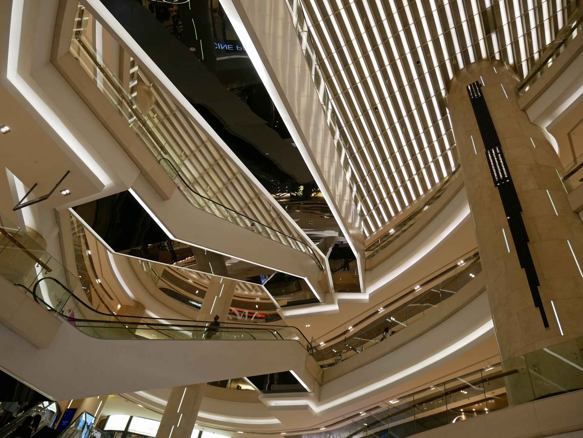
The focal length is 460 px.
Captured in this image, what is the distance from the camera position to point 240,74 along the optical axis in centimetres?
654

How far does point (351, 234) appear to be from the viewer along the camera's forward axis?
11.5 metres

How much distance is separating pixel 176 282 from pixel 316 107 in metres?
13.9

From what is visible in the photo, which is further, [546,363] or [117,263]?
[117,263]

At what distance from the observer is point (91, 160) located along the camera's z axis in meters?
7.07

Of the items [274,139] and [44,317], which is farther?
[274,139]

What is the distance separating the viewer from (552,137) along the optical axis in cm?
864

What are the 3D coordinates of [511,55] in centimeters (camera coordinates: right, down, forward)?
(527, -392, 1103)

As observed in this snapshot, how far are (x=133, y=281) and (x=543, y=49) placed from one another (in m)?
14.3

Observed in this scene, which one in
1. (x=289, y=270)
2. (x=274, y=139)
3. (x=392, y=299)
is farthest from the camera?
(x=392, y=299)

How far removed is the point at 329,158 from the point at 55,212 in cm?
566

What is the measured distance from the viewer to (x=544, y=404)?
181 inches

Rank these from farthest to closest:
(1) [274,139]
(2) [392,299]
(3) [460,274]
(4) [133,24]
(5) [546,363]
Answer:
(2) [392,299], (3) [460,274], (1) [274,139], (4) [133,24], (5) [546,363]

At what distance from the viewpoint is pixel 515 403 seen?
16.2 ft

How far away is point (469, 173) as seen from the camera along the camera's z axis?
8656mm

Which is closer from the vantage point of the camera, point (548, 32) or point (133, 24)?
point (133, 24)

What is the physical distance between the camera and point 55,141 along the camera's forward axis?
255 inches

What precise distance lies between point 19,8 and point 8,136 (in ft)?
6.51

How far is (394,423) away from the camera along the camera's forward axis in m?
6.18

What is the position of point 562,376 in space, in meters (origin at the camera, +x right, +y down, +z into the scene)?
(2.69, 1.57, 4.57)

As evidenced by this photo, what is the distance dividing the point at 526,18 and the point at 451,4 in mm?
1774

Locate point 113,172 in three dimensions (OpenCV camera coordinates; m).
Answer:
(-2.80, -0.73, 7.23)

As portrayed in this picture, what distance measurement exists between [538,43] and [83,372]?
11.8 metres
